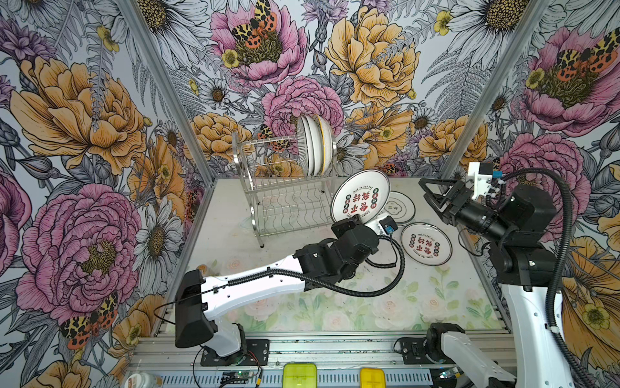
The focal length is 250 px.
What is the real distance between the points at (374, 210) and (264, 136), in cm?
65.6
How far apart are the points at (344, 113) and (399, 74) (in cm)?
24.3
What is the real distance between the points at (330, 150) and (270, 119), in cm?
39.2
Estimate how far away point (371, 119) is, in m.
1.034
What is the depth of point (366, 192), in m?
0.711
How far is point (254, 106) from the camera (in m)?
0.985
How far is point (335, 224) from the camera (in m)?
0.602
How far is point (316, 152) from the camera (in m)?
0.740
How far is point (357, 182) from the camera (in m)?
0.764
